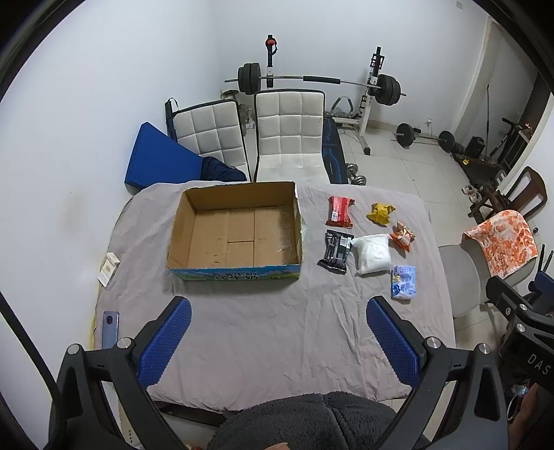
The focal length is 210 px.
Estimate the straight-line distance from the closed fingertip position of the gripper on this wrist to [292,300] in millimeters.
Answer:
405

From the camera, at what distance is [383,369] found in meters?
0.408

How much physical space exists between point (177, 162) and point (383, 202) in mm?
903

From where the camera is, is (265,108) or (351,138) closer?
(265,108)

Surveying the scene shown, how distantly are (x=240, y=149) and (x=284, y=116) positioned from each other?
12.36 inches

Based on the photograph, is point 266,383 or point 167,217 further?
point 167,217

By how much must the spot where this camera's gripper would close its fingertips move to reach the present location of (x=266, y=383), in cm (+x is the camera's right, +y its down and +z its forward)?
(-2.8, 30.9, 27.6)

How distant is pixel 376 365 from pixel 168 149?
1118 millimetres

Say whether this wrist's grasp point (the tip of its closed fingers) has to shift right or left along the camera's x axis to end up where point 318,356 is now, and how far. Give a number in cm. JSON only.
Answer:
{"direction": "right", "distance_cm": 9.4}

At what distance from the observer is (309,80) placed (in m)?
1.478

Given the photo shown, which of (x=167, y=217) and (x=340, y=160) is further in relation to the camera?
(x=340, y=160)

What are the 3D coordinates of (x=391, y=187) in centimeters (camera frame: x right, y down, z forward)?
(100.6, -42.1, 166.5)

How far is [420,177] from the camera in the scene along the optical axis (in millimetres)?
1750

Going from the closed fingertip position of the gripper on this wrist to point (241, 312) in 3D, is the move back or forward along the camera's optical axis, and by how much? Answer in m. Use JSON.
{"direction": "forward", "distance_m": 0.366}

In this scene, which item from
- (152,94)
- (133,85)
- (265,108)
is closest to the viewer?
(133,85)

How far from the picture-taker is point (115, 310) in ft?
1.561

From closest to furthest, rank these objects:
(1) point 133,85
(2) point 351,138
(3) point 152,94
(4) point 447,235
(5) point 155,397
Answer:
(5) point 155,397 < (1) point 133,85 < (3) point 152,94 < (4) point 447,235 < (2) point 351,138

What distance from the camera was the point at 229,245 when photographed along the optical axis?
0.595m

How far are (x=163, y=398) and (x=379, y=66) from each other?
8.104 feet

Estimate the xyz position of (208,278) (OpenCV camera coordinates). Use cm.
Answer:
(-17.9, 11.4, 52.0)

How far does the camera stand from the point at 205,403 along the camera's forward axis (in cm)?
36.9

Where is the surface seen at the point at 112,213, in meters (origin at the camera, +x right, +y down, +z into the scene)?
(-0.604, -0.078, 0.595)

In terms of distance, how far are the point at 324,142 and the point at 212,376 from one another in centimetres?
178.9

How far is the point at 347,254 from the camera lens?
0.569 metres

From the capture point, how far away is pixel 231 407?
14.56 inches

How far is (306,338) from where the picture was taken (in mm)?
464

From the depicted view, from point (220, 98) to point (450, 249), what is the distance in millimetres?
2161
